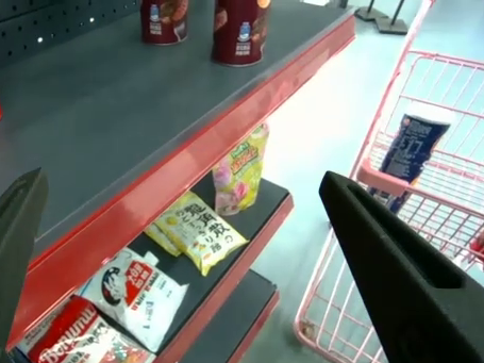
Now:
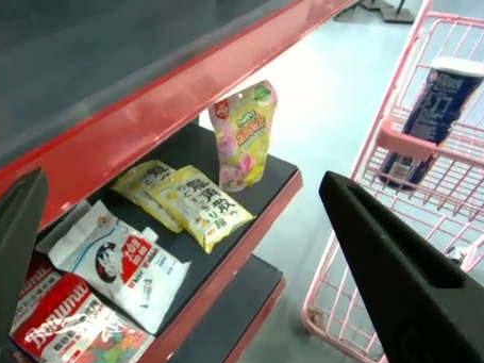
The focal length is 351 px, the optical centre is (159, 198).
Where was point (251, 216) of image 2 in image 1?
[245, 240]
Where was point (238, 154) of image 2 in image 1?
[233, 183]
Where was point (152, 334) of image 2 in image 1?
[153, 353]
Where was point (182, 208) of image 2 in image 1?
[180, 232]
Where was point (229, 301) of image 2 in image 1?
[225, 314]
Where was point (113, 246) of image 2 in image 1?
[117, 271]
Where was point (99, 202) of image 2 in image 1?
hidden
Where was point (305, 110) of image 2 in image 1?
[301, 122]
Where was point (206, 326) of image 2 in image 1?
[204, 337]
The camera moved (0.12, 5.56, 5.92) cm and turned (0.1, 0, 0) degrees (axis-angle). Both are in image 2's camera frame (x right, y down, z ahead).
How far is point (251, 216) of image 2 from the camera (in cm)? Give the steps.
Same point in image 1: (245, 240)
Lens distortion: small
With the camera's turn undone = (245, 240) rotated by (-0.1, 0, 0) degrees = (245, 241)
Shift in y = 241 - 216 = 25 px
Pixels from centre = 241 - 198 = 43 px
Depth = (focal length · move down - pixels from centre · move ahead) / shift = (351 · 5.56 - 43 · 5.92) / 25 = (1951.56 - 254.56) / 25 = 1697 / 25 = 67.9 cm
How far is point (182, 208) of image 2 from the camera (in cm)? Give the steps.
Same point in image 1: (180, 232)
Lens distortion: small
With the camera's turn undone = (180, 232) rotated by (-0.1, 0, 0) degrees = (180, 233)
Shift in y = 233 - 208 = 25 px
Pixels from centre = 233 - 198 = 35 px
Depth = (focal length · move down - pixels from centre · move ahead) / shift = (351 · 5.56 - 35 · 5.92) / 25 = (1951.56 - 207.2) / 25 = 1744.36 / 25 = 69.8 cm
